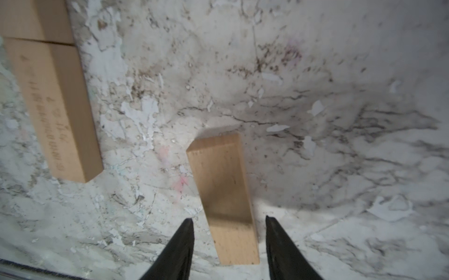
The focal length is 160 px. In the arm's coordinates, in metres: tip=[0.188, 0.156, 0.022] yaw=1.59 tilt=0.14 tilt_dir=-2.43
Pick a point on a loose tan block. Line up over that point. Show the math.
Loose tan block: at (223, 184)
Where the gripper would land: (227, 221)
Error right in the image: about -0.002 m
Error up in the image: about 0.026 m
Image right, in the arm's axes = (cos(yaw), sin(yaw)) = (cos(1.59), sin(1.59)) = (-0.019, 1.000)
Image up, in the arm's axes = (-sin(yaw), cos(yaw)) = (-1.000, -0.019)
Move = error right * image right + error up * image up = -0.002 * (-0.019, 1.000) + 0.026 * (-1.000, -0.019) = (-0.026, -0.002) m
New position = tip + move = (0.188, 0.156) + (-0.026, -0.002) = (0.162, 0.154) m
Distance to move = sqrt((-0.026)^2 + (-0.002)^2) = 0.026 m
Lined up already (within 0.02 m)? 0.026 >= 0.02, so no
